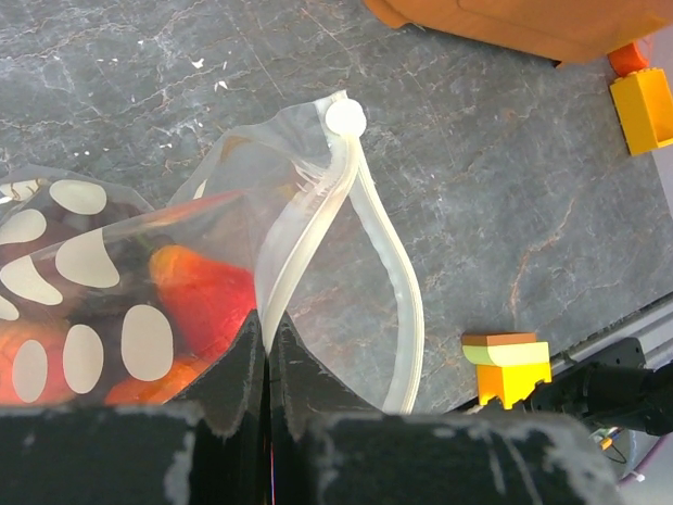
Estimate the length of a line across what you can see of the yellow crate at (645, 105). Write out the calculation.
True size ≈ 9.6 cm
Opposite edges: (635, 73), (658, 146)
Size in pixels = sqrt((658 - 635)^2 + (146 - 73)^2) = 77 px
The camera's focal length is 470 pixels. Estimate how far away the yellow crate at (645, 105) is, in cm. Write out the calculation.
Depth = focal length * true size / size in pixels = 470 * 9.6 / 77 = 58.6 cm
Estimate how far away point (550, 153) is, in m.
0.540
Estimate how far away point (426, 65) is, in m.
0.479
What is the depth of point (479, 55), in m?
0.513
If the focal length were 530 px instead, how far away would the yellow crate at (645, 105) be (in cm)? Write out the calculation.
Depth = focal length * true size / size in pixels = 530 * 9.6 / 77 = 66.1 cm
